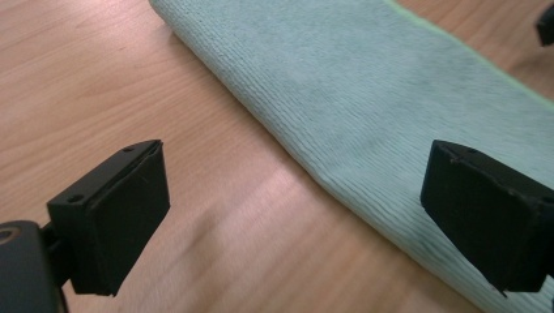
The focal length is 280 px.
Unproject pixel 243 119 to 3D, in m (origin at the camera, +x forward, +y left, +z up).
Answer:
(0.149, 0.018, 0.020)

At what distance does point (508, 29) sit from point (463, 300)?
175 millimetres

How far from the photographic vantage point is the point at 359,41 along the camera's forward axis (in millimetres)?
167

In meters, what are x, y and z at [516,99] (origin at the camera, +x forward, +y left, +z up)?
(0.149, -0.127, 0.030)

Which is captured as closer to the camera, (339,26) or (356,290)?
(356,290)

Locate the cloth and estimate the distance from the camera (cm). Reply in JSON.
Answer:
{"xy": [366, 98], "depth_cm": 14.7}

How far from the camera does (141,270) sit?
115 millimetres

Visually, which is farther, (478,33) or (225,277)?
(478,33)

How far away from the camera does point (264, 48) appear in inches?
6.08

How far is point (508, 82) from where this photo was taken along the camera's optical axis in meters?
0.154

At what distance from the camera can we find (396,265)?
0.384 feet

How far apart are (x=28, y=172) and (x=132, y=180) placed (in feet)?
0.330

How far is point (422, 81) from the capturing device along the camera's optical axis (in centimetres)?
15.5

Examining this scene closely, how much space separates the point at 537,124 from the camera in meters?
0.142

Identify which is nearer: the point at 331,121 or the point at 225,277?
the point at 225,277

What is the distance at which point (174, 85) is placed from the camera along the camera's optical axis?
0.158 meters

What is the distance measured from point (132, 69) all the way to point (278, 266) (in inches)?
5.36

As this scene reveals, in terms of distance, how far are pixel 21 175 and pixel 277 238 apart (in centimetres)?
12.5
